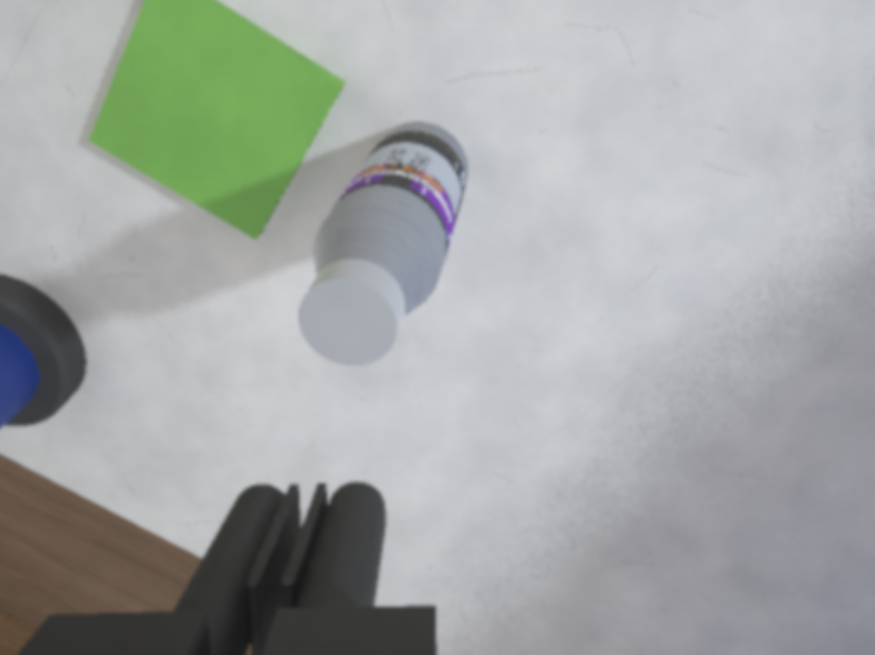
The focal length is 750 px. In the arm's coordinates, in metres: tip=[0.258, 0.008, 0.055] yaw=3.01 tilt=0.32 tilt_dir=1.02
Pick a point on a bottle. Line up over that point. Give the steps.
Bottle: at (384, 243)
Spot straight below the gripper: (382, 328)
Error right in the picture: about -0.003 m
Error up in the picture: about 0.017 m
Picture right, in the arm's axes = (cos(yaw), sin(yaw)) = (cos(3.01), sin(3.01)) = (-0.991, 0.131)
Picture up, in the arm's axes = (-sin(yaw), cos(yaw)) = (-0.131, -0.991)
Move = error right * picture right + error up * picture up = -0.003 * (-0.991, 0.131) + 0.017 * (-0.131, -0.991) = (0.001, -0.017) m
New position = tip + move = (0.258, 0.008) + (0.001, -0.017) = (0.259, -0.009) m
Distance to move = sqrt(0.001^2 + (-0.017)^2) = 0.017 m
Lined up to begin with (within 0.02 m)? 0.017 < 0.02, so yes
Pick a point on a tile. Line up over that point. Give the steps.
Tile: at (213, 105)
Spot straight below the gripper: (382, 328)
Error right in the picture: about -0.102 m
Error up in the picture: about 0.033 m
Picture right, in the arm's axes = (cos(yaw), sin(yaw)) = (cos(3.01), sin(3.01)) = (-0.991, 0.131)
Picture up, in the arm's axes = (-sin(yaw), cos(yaw)) = (-0.131, -0.991)
Move = error right * picture right + error up * picture up = -0.102 * (-0.991, 0.131) + 0.033 * (-0.131, -0.991) = (0.097, -0.046) m
New position = tip + move = (0.258, 0.008) + (0.097, -0.046) = (0.355, -0.038) m
Distance to move = sqrt(0.097^2 + (-0.046)^2) = 0.107 m
Lined up to begin with (within 0.02 m)? 0.107 >= 0.02, so no
